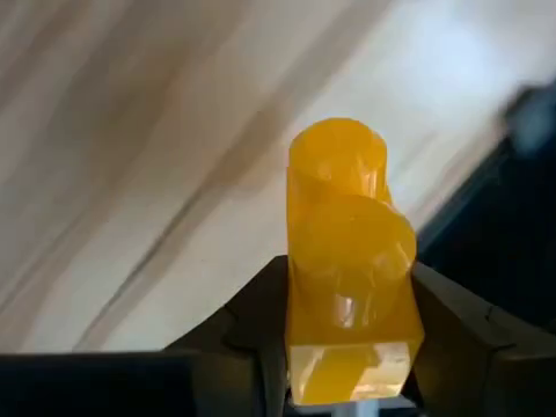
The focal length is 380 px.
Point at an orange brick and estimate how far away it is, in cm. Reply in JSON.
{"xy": [346, 255], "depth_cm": 7.4}
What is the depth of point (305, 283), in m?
0.078
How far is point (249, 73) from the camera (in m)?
0.123
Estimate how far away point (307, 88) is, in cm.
13.9
